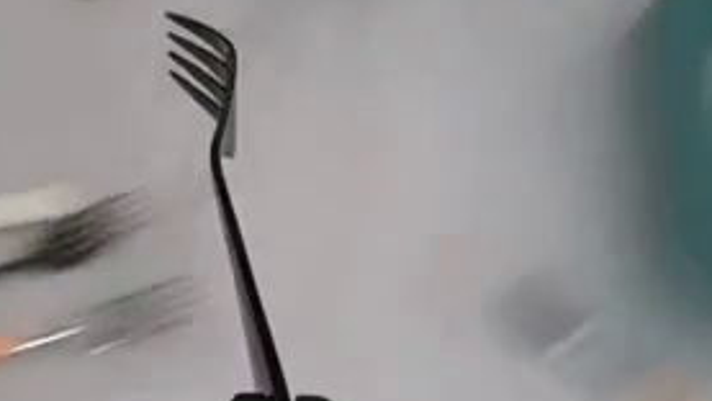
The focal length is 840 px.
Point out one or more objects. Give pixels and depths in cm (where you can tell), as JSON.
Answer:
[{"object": "table", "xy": [451, 132], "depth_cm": 54.1}, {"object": "black fork", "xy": [224, 209]}]

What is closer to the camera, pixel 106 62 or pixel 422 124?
pixel 106 62

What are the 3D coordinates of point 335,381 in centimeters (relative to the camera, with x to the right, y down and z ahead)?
(-1.2, 9.6, 43.5)

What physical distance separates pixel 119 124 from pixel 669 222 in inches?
14.08

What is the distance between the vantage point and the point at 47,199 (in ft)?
1.316

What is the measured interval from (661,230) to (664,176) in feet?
0.121

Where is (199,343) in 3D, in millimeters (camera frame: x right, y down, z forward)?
(-80, 72, 410)

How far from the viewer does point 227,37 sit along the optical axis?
0.500 m

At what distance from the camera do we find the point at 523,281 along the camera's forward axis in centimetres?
51.5

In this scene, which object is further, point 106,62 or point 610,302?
point 610,302

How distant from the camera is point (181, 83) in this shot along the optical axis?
472 millimetres

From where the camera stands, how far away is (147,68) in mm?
467

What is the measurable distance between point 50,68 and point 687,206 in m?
0.397

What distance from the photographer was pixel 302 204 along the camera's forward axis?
47.2 centimetres

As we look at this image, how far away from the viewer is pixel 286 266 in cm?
45.1

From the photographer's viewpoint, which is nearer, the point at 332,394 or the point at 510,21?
the point at 332,394

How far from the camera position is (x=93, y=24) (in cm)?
46.4
